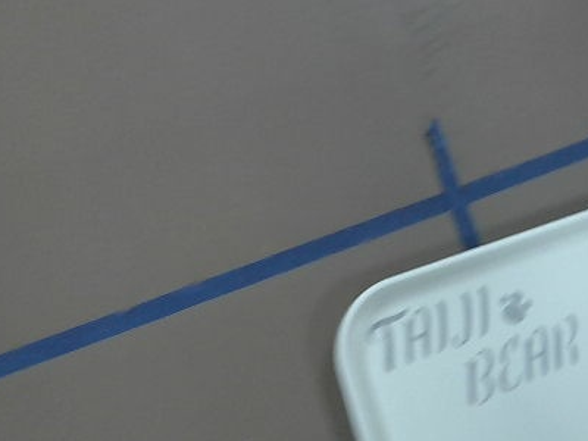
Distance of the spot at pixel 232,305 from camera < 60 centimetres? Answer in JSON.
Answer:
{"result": true}
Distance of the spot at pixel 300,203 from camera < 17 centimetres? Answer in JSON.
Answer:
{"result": false}
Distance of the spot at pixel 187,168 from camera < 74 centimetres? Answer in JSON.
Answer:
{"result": true}
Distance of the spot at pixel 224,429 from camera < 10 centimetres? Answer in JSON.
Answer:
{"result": false}
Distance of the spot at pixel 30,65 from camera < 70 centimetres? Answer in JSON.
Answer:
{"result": true}
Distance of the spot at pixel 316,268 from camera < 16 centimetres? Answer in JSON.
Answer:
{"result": false}
